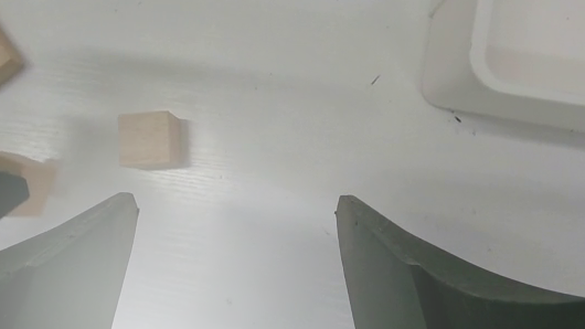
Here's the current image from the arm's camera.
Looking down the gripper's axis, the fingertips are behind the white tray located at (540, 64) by 13cm.
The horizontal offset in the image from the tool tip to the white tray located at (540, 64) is 18cm to the right.
